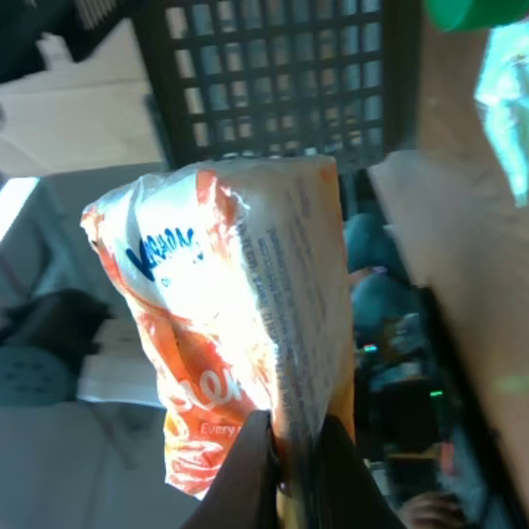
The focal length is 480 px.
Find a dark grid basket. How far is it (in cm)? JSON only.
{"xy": [269, 72], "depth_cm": 46.7}
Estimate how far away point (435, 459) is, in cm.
45.8
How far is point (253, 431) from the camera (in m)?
0.08
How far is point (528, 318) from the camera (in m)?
0.32
